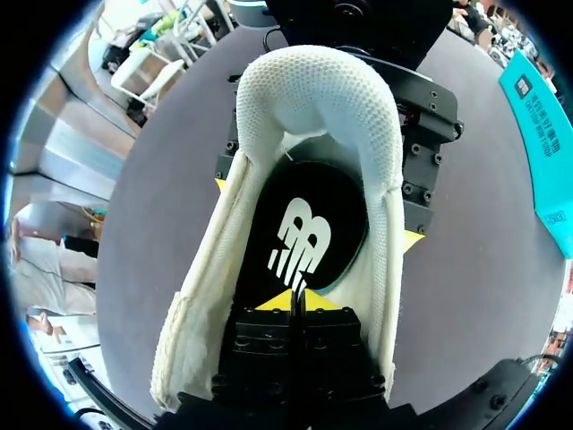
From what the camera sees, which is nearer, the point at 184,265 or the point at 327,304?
the point at 327,304

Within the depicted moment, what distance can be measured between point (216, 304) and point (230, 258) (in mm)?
23

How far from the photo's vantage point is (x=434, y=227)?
13.0cm

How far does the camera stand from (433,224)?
5.13 inches

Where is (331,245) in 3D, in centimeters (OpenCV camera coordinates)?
(1.7, 1.3, 9.9)

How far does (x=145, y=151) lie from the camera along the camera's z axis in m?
0.196

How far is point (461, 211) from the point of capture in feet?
0.417

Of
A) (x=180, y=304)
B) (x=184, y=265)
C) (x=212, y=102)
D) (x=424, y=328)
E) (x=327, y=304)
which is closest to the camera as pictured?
(x=180, y=304)

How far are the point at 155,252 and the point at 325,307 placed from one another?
18.8 cm

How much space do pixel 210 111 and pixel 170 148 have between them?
69mm

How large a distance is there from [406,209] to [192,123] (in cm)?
24.3

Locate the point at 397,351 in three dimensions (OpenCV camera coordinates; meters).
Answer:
(0.083, 0.111, 0.115)

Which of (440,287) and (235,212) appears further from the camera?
(440,287)

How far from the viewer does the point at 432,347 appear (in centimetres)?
10.9

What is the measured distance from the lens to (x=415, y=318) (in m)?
0.119

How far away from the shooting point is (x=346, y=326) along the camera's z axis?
0.070 meters

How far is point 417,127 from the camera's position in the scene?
0.068 metres

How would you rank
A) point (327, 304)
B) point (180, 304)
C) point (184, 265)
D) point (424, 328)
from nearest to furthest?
1. point (180, 304)
2. point (327, 304)
3. point (424, 328)
4. point (184, 265)

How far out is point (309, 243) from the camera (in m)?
0.102

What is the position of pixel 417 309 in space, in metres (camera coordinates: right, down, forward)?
(0.097, 0.073, 0.120)

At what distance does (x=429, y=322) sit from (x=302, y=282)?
0.122 metres

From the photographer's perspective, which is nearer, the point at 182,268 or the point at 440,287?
the point at 440,287

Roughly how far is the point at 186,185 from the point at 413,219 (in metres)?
0.197
